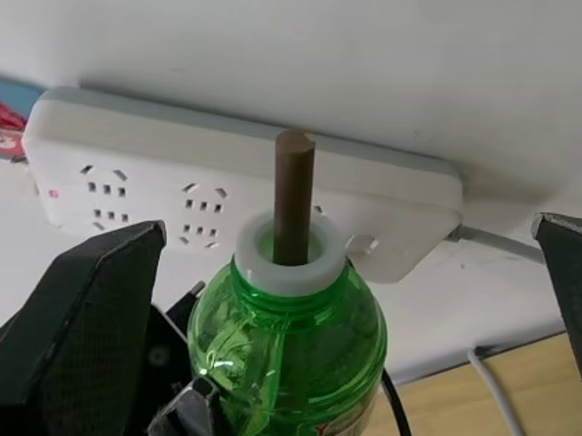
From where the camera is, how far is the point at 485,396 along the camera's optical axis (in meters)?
0.471

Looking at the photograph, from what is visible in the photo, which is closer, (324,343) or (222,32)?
(324,343)

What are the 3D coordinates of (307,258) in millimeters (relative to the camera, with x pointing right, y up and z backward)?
(4, -9, -115)

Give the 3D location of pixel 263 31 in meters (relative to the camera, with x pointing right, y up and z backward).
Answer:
(-0.010, 0.068, -0.195)

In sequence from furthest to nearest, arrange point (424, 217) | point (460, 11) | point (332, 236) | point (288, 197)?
point (424, 217), point (460, 11), point (332, 236), point (288, 197)

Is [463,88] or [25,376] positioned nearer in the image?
[25,376]

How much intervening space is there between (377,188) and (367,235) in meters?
0.038

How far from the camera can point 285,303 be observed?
0.116 metres

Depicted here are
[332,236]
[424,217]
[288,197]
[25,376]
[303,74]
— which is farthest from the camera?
[424,217]

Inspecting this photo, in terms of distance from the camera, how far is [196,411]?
0.131 m

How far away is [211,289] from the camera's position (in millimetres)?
137

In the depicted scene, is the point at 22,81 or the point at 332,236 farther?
the point at 22,81

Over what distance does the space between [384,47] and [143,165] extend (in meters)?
0.116

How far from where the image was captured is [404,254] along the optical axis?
0.283 m

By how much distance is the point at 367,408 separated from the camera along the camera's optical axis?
140 millimetres

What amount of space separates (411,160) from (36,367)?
200 millimetres

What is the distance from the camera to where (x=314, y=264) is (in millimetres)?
113

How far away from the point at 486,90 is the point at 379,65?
4.3 centimetres

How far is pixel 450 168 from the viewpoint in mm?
244

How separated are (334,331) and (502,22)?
0.120m

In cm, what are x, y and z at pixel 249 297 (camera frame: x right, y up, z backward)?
(-0.9, -1.7, -11.9)

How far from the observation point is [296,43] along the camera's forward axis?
19.8 cm
